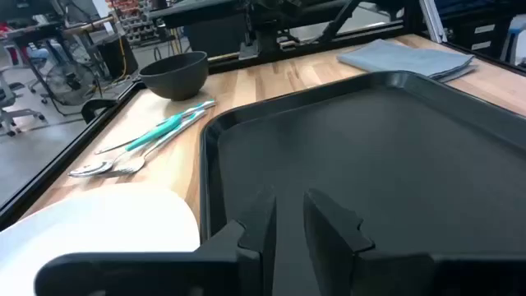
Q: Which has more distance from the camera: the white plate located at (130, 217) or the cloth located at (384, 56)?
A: The cloth
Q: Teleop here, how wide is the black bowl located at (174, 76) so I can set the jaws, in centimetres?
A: Approximately 13.2 cm
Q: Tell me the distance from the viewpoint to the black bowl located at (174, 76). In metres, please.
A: Approximately 0.530 m
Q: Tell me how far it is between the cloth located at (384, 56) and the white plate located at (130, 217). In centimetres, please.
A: Approximately 53.2 cm
